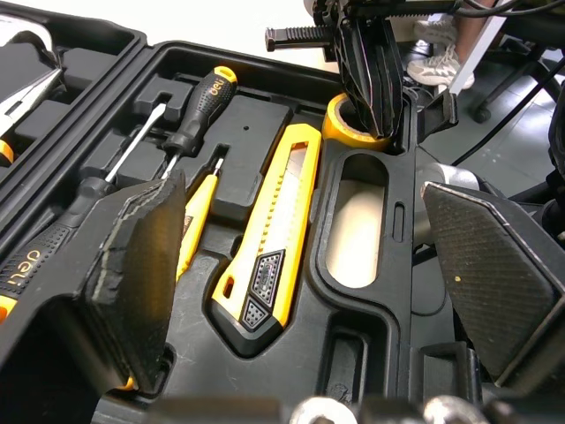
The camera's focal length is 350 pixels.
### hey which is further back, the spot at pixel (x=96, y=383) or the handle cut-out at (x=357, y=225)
handle cut-out at (x=357, y=225)

